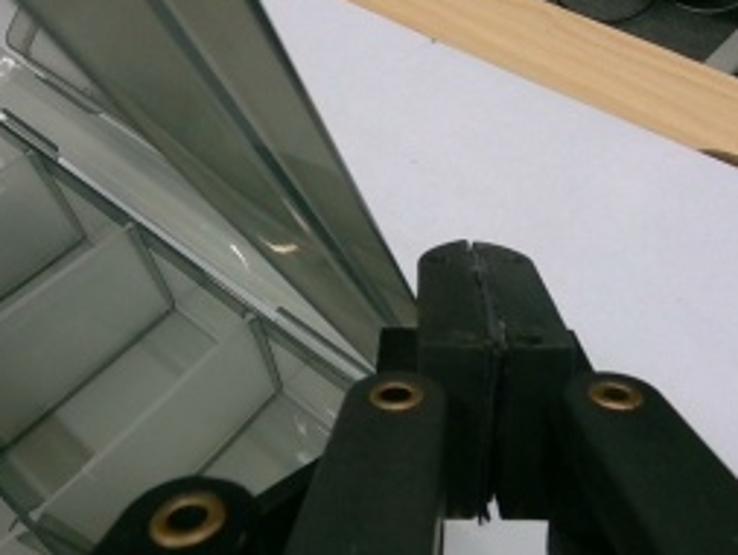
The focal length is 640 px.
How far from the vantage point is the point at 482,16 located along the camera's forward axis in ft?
1.16

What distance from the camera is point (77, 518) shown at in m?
0.14

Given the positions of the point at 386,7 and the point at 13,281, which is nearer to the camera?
the point at 13,281

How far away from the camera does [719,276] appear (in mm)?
210

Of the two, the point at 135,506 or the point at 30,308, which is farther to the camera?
the point at 30,308

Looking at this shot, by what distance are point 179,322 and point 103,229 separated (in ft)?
0.16

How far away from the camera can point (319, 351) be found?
0.501 feet

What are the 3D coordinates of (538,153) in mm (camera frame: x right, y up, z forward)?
(69, 50, 252)

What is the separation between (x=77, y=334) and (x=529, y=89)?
0.673 ft

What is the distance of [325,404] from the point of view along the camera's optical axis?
0.619 feet

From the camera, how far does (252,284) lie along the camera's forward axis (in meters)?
0.17

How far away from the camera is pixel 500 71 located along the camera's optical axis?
11.23 inches

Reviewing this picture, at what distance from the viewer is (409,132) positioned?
0.860 ft

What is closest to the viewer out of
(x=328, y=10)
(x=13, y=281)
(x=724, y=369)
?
(x=724, y=369)

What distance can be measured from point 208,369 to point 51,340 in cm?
5.3

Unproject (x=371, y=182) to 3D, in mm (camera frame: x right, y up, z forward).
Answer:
(2, 37, 246)

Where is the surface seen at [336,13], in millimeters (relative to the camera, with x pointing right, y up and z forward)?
(-16, 134, 319)

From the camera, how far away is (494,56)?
32.9cm

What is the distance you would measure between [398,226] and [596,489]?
0.578 ft

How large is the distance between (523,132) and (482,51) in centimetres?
9.6

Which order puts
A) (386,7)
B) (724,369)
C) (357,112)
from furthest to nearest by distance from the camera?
(386,7), (357,112), (724,369)

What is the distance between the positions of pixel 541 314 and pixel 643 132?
0.20 meters
